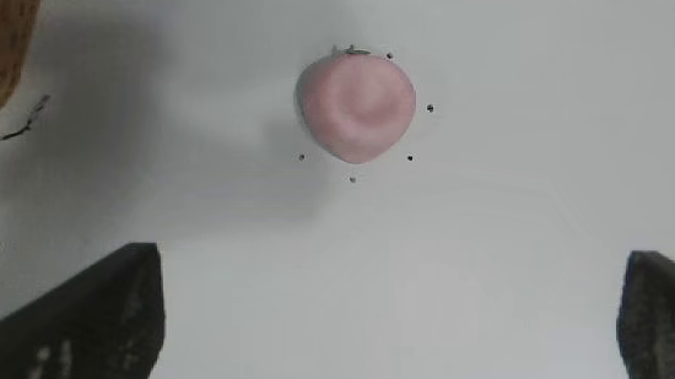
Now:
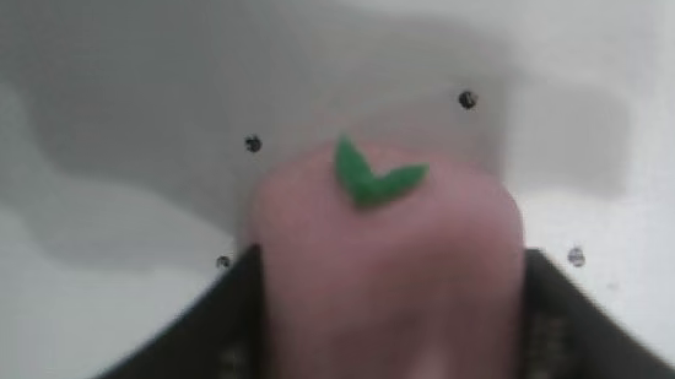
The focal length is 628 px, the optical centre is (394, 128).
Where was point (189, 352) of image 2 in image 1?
on the gripper
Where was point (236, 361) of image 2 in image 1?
on the gripper
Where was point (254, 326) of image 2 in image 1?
on the gripper
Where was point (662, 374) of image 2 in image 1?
on the gripper
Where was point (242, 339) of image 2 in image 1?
on the gripper
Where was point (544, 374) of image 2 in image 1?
on the gripper
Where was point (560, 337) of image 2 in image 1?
on the gripper
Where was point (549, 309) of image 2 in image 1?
on the gripper
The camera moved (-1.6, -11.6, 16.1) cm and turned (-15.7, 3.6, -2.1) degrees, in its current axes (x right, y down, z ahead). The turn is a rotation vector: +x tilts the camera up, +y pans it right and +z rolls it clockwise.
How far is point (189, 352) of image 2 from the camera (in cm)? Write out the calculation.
In image 1: it moves with the camera, so can't triangulate
Estimated depth ≈ 8.1 cm
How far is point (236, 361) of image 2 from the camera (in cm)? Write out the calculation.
In image 1: it moves with the camera, so can't triangulate
Estimated depth ≈ 8.8 cm
